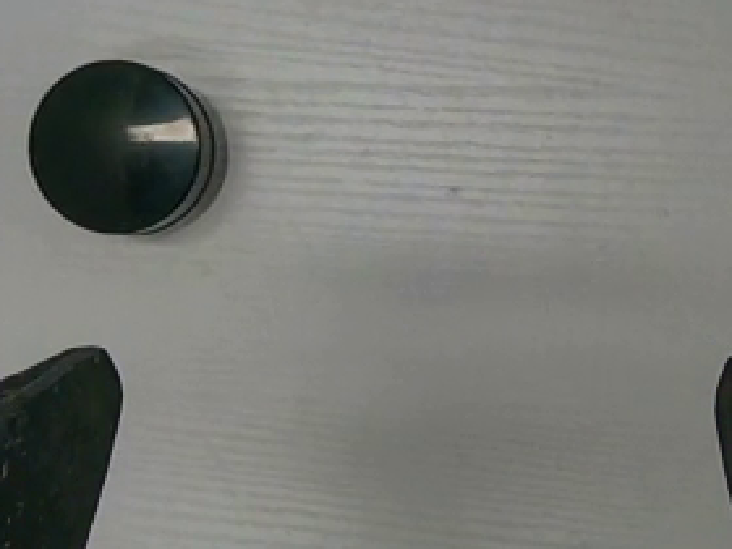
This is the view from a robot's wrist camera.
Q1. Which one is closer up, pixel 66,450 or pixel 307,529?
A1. Pixel 66,450.

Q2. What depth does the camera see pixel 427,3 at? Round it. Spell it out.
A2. Twenty-nine centimetres.

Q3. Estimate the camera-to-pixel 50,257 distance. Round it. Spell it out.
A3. Thirty centimetres.

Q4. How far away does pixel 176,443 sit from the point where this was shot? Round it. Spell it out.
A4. Thirty centimetres.

